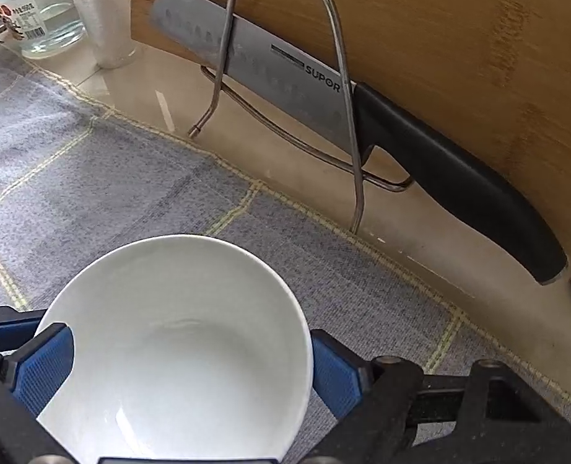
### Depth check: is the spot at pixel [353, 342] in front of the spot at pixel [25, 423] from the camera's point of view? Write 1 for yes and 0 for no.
0

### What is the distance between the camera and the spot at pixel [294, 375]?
about 5.1 in

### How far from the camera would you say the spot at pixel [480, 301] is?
about 9.5 in

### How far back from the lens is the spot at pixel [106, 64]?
about 15.5 in

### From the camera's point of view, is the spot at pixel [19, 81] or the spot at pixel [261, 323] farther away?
the spot at pixel [19, 81]

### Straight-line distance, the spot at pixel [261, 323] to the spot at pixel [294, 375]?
about 0.9 in

